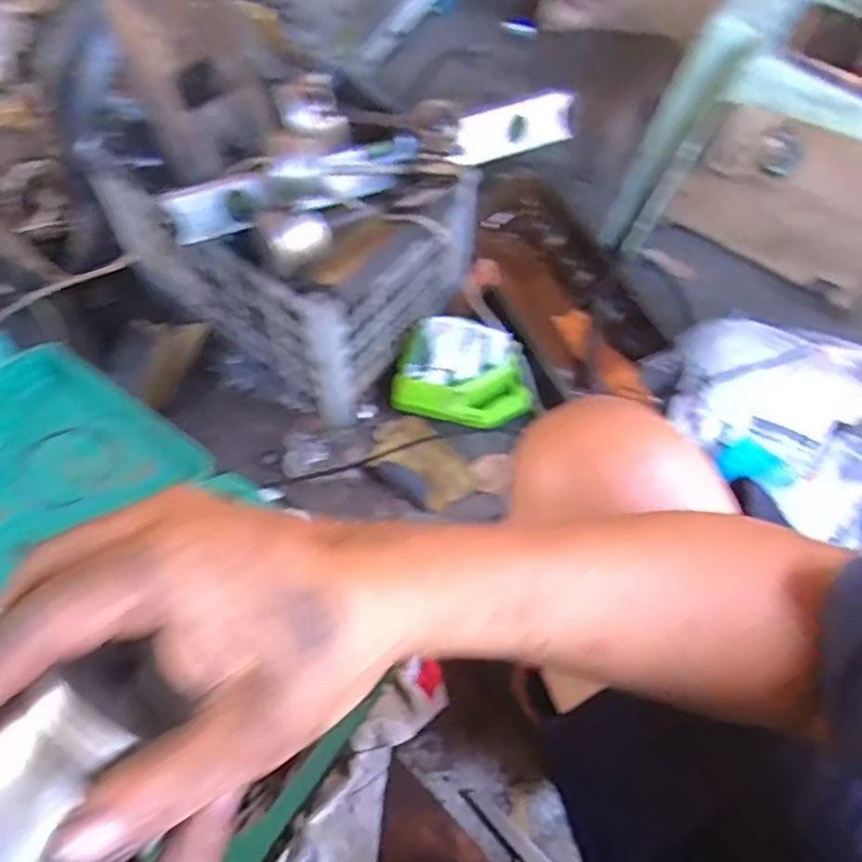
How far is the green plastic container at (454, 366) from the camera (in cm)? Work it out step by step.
Opposite edges: (390, 396), (535, 396)
Real size ≈ 19.8 cm
Size in the image = 535 - 390 = 145 px
Focal length ≈ 660 px
Depth = focal length · real size / size in the image = 660 · 19.8 / 145 = 90.1 cm
